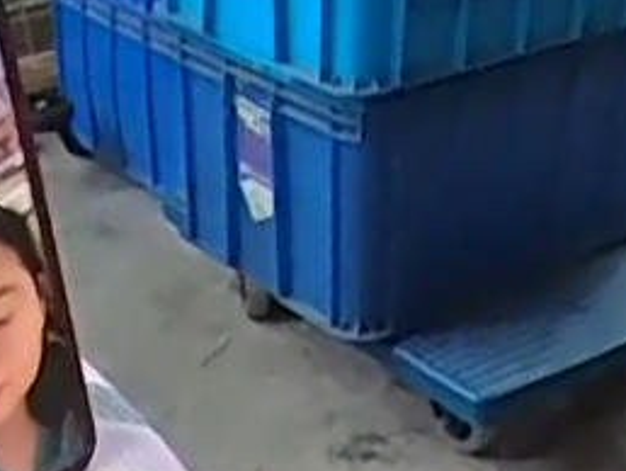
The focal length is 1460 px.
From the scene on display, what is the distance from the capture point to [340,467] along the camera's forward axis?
1.834m

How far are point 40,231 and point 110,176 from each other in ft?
7.335

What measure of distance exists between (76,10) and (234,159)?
0.816 meters

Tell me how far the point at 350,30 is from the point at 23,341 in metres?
1.240

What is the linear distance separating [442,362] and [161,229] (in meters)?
0.710

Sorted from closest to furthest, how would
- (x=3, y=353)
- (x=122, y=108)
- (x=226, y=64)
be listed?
(x=3, y=353)
(x=226, y=64)
(x=122, y=108)

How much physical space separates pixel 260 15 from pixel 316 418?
548 millimetres

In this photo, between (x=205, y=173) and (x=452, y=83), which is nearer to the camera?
(x=452, y=83)

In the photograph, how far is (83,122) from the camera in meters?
2.721

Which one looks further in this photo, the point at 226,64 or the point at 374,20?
the point at 226,64

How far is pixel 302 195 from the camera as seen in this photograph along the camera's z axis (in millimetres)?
1806

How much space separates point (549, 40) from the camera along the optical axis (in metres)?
1.681

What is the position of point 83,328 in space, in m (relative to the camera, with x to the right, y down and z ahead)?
(-0.330, 0.134, 2.080)

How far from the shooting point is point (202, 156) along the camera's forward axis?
1978mm

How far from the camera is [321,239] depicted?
181.9 centimetres

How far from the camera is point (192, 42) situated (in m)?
1.875

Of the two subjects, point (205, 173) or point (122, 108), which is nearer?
point (205, 173)

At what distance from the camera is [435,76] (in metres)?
1.649

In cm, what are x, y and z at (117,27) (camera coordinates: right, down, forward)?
(-33.2, -35.2, 247.1)

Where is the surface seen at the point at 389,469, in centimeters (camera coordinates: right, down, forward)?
(9.6, 29.4, 182.8)

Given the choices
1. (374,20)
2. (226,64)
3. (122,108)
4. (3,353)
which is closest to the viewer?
(3,353)

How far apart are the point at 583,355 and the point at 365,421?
30.4 cm

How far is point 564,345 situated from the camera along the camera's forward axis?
1.852m
